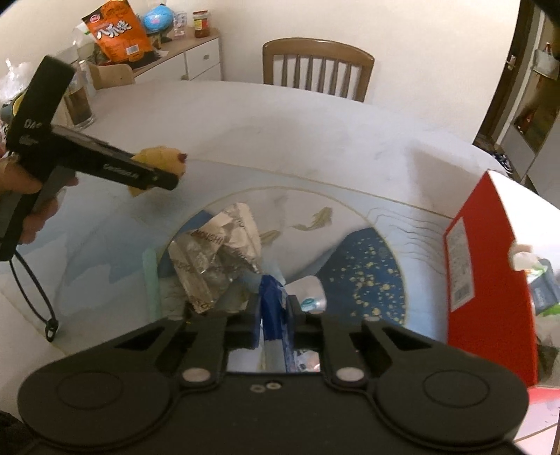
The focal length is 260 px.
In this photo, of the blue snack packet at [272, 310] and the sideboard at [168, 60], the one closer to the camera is the blue snack packet.
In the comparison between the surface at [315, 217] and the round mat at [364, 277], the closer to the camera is the round mat at [364, 277].
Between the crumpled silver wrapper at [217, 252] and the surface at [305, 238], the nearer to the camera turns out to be the crumpled silver wrapper at [217, 252].
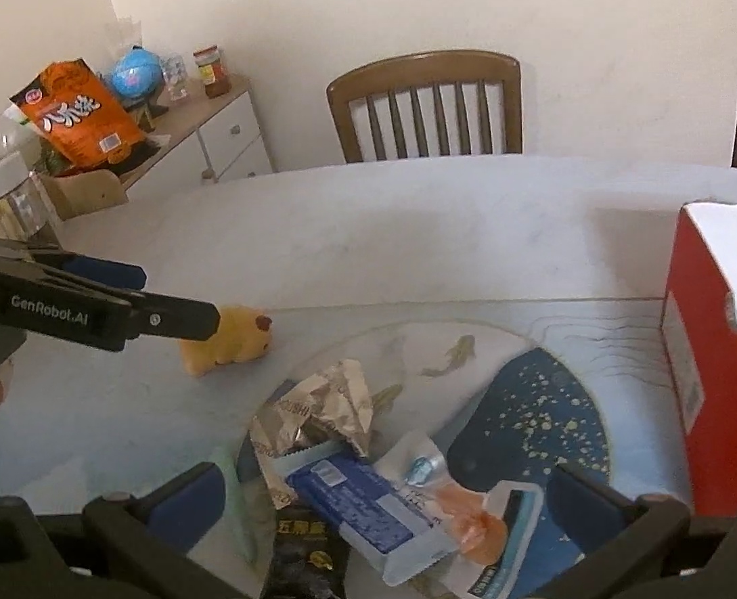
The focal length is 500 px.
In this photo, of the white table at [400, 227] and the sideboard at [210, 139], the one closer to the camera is the white table.
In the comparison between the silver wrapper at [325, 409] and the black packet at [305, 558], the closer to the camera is the black packet.
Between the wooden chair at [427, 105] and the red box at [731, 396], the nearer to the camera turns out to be the red box.
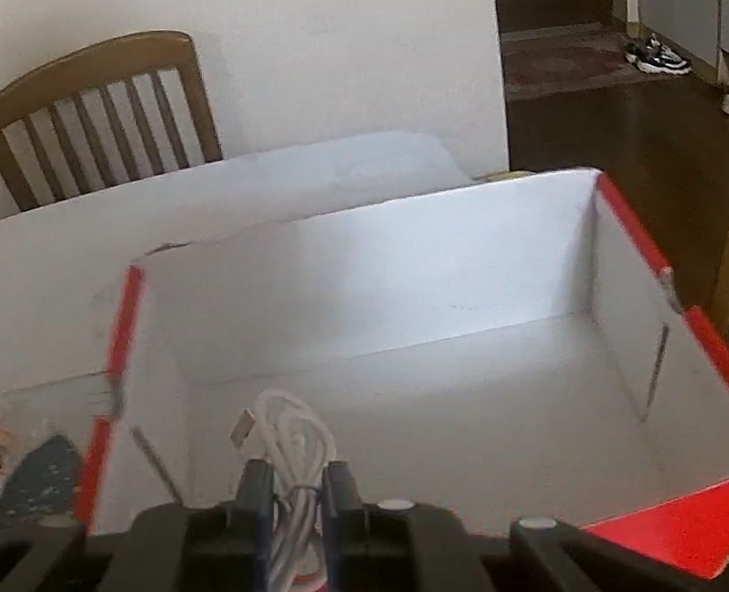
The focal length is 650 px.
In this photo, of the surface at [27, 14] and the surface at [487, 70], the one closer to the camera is the surface at [27, 14].
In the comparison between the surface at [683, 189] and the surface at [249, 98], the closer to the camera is the surface at [249, 98].
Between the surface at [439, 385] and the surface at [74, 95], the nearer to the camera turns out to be the surface at [439, 385].
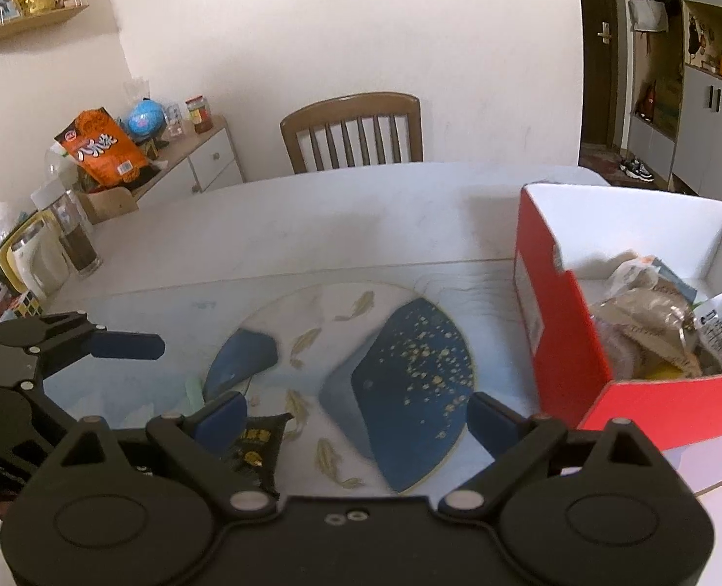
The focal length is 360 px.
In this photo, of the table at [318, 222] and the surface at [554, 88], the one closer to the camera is the table at [318, 222].
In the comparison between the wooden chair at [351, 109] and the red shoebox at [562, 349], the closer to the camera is the red shoebox.
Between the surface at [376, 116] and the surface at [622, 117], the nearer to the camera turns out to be the surface at [376, 116].
